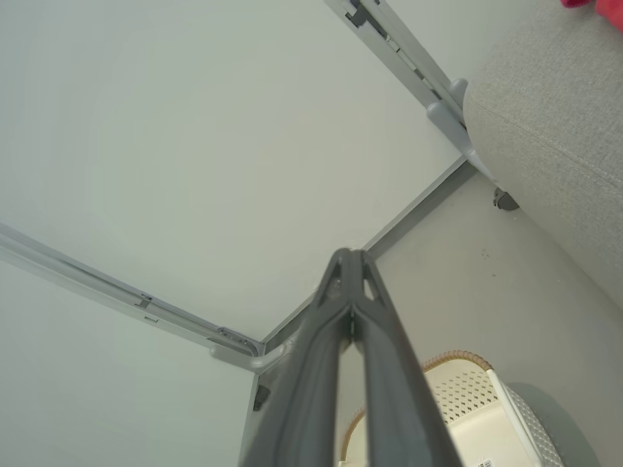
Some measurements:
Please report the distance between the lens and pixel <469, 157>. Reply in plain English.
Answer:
The depth is 29.2 in.
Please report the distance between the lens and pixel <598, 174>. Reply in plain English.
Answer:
The depth is 8.3 in.
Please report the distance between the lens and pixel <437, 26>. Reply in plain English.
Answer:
The depth is 24.8 in.
